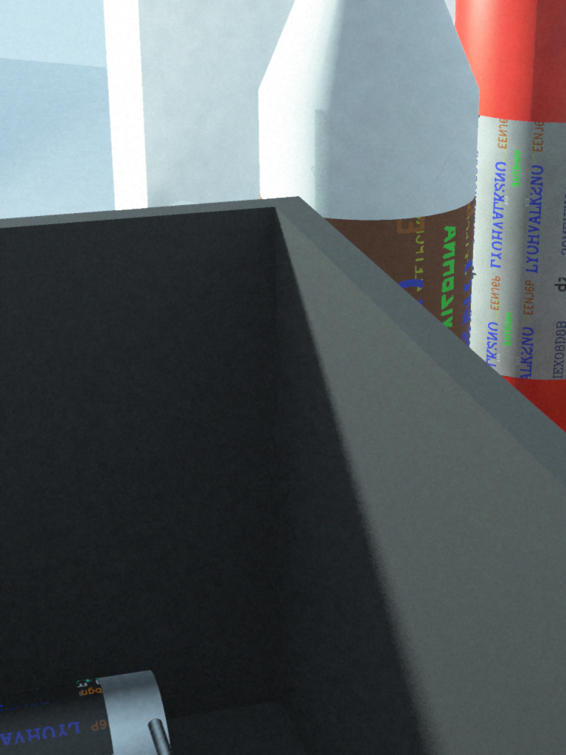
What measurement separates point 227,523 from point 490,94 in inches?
9.87

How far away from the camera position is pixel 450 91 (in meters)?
0.453

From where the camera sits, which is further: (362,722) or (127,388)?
(127,388)

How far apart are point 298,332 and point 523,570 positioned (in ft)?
0.496

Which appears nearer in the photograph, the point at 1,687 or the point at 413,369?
the point at 413,369

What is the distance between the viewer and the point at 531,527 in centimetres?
24.2

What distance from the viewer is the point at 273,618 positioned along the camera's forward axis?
0.446 m

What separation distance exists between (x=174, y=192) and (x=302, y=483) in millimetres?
2454

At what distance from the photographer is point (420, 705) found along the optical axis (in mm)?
314

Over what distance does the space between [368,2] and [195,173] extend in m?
2.448

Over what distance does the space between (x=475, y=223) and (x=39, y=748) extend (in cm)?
33.3

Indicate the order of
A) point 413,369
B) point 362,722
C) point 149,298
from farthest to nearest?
point 149,298 > point 362,722 > point 413,369

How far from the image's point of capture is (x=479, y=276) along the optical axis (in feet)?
2.025

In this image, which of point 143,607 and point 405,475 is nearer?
point 405,475

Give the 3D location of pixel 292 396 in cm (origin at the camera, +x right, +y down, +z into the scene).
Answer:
(0.3, 0.5, 39.9)

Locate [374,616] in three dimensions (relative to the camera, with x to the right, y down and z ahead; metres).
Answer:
(0.022, 0.059, 0.343)

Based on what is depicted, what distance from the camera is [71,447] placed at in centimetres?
40.7

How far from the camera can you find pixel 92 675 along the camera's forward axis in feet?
1.430

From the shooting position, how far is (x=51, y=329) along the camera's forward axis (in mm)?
392

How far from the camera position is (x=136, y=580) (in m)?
0.428

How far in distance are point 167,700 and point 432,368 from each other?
0.677ft

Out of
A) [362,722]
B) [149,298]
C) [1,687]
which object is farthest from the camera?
[1,687]

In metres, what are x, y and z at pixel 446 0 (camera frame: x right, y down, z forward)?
(0.282, -0.649, 2.392)
